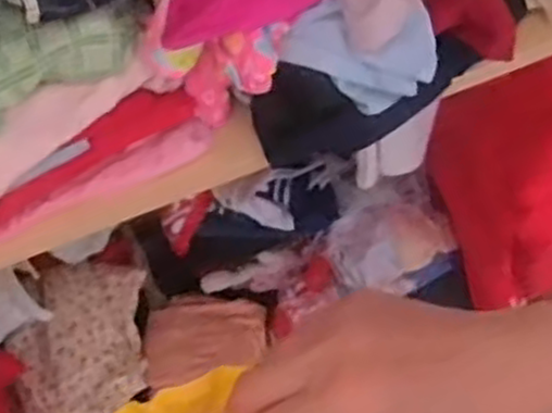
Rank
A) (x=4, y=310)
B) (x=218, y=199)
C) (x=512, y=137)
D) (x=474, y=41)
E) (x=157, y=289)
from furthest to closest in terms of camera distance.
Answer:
1. (x=157, y=289)
2. (x=218, y=199)
3. (x=4, y=310)
4. (x=512, y=137)
5. (x=474, y=41)

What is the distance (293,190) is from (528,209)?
1.309ft

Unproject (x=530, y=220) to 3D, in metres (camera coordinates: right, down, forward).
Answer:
(0.315, 0.017, 0.980)

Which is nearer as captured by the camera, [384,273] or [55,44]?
[55,44]

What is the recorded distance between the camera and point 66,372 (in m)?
1.14

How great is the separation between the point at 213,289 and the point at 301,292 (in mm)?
164

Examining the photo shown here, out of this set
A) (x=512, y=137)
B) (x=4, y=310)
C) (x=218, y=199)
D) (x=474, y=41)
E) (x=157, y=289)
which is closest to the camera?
(x=474, y=41)

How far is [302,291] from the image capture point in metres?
1.23

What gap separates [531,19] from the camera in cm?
62.8

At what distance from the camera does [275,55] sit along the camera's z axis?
530mm

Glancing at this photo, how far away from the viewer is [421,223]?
126.3 centimetres

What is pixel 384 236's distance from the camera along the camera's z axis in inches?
48.79

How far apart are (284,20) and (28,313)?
28.88 inches

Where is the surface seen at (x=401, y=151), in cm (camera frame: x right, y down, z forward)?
(17.4, -7.6, 110.1)

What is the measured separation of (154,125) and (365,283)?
0.75 metres

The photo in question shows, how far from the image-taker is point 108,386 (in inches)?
45.72

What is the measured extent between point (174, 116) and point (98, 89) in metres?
0.06

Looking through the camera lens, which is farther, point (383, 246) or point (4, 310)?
point (383, 246)

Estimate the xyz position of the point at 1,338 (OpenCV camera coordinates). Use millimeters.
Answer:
(-388, 187, 1102)

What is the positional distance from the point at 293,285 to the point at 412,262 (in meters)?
0.20

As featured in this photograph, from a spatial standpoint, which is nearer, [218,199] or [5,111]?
[5,111]

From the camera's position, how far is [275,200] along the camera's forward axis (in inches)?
48.21

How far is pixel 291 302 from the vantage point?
1236mm
